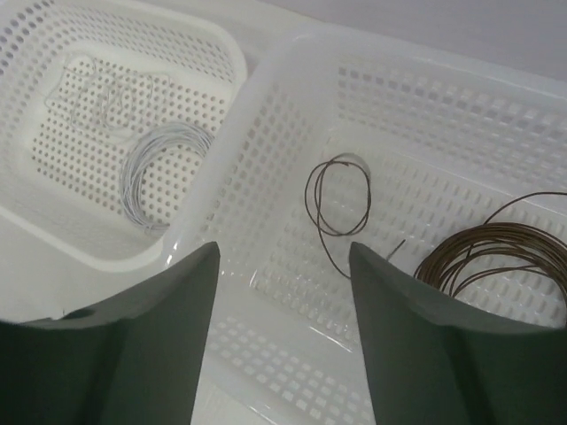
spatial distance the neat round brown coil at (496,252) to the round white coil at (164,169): 33.9 cm
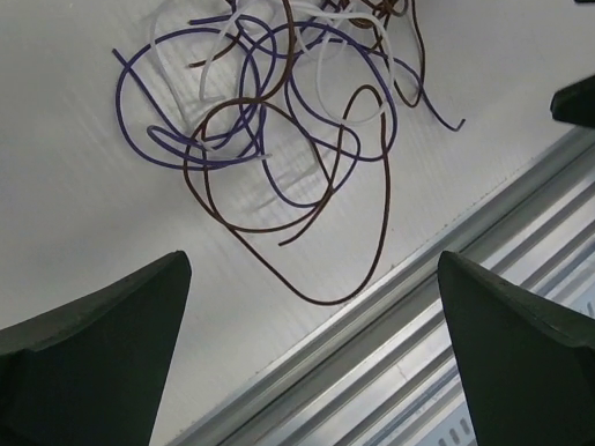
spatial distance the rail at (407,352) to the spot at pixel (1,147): 25.3 cm
